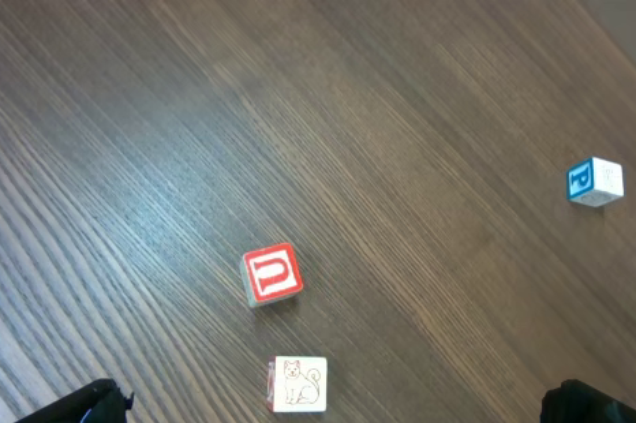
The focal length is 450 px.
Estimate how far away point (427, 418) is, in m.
0.297
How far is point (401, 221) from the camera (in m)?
0.330
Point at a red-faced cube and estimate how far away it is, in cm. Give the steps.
Position in the image: (268, 266)
Edges: (243, 281), (298, 267)
Apparent span = √((298 - 243)² + (281 - 267)²) = 57 px
Actual span ≈ 3.3 cm
Depth = focal length · actual span / apparent span = 450 · 3.3 / 57 = 26.1 cm
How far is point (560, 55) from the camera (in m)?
0.428
